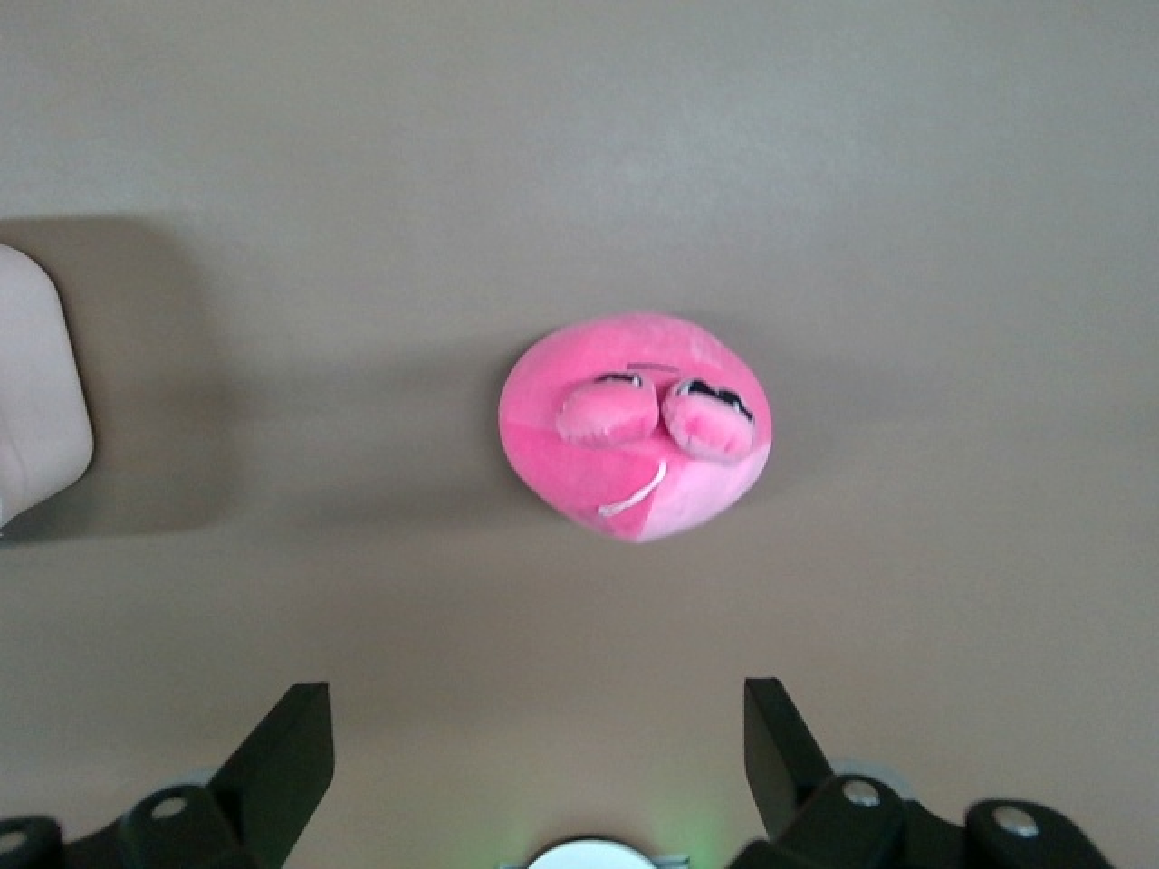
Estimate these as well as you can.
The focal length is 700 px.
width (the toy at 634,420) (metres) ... 0.163
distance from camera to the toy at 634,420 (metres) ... 0.367
